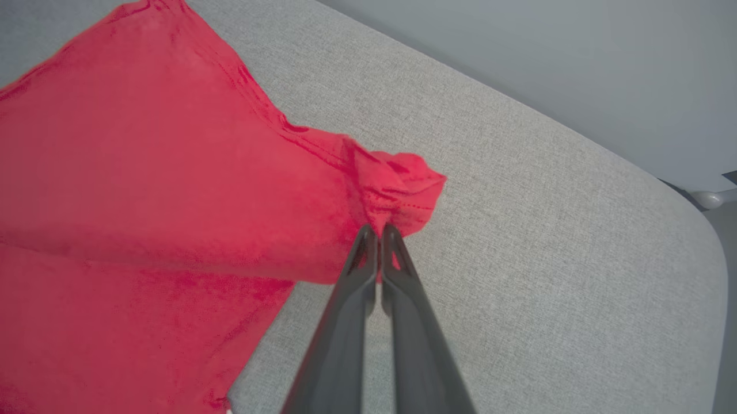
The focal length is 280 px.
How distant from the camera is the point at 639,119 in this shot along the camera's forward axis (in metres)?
0.370

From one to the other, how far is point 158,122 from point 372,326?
0.209 m

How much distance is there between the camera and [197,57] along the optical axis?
0.215 m

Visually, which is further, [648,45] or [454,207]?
[648,45]

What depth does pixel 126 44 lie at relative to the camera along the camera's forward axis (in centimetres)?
20.9

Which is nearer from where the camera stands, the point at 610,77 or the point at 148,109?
the point at 148,109

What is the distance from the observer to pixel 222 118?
0.206 metres

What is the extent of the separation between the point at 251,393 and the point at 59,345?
0.120 m

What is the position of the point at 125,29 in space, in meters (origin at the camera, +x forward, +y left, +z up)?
(0.212, 0.190, 0.139)

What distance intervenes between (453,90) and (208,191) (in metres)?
0.222

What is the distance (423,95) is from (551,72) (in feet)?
0.848

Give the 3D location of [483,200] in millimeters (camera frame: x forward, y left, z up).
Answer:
(228, -94, 4)

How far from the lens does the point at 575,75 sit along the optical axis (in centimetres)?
36.8

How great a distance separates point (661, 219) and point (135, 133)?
0.450 meters

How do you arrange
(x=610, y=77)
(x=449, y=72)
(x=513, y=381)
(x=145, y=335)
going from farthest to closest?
(x=610, y=77) → (x=449, y=72) → (x=513, y=381) → (x=145, y=335)

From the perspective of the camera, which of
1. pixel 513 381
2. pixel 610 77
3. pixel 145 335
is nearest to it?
pixel 145 335

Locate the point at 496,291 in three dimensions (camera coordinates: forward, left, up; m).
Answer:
(0.211, -0.096, -0.064)

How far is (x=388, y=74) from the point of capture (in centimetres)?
25.1

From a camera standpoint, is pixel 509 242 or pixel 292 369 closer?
pixel 292 369

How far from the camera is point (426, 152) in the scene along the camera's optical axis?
23.2cm

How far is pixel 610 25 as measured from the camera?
296 millimetres

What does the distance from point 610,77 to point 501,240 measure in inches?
11.96

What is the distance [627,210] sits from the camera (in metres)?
0.249
